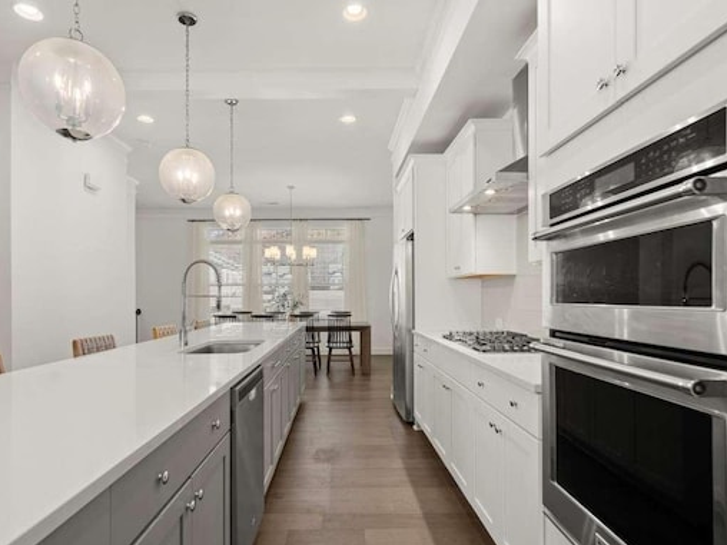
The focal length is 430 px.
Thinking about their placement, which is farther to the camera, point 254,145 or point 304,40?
point 254,145

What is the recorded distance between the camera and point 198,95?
12.1ft

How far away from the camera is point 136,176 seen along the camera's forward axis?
6656mm

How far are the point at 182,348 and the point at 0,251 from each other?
6.71 feet

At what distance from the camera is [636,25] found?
106 centimetres

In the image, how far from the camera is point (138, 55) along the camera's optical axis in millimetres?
3355

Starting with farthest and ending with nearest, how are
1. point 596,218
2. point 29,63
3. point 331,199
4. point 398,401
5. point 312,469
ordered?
point 331,199, point 398,401, point 312,469, point 29,63, point 596,218

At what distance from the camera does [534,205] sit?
5.62 ft

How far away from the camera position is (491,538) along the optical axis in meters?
2.08

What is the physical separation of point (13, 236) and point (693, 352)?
4.32m

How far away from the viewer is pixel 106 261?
16.2 feet

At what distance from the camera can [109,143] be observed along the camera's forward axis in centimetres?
497

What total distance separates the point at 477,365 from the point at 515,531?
29.3 inches

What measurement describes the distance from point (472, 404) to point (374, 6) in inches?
98.7

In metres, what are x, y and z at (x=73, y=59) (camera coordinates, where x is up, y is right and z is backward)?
(0.91, -1.24, -1.84)

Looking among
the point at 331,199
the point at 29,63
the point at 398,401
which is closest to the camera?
the point at 29,63

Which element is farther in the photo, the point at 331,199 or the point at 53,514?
the point at 331,199

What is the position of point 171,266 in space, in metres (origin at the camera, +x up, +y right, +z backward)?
(0.12, -4.03, -8.98)

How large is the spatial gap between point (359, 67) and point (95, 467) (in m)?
3.55

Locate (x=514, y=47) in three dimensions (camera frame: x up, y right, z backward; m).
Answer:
(1.29, 0.86, -2.53)

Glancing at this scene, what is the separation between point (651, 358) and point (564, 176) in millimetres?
680

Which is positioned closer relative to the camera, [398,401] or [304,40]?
[304,40]

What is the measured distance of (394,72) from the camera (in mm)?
3665
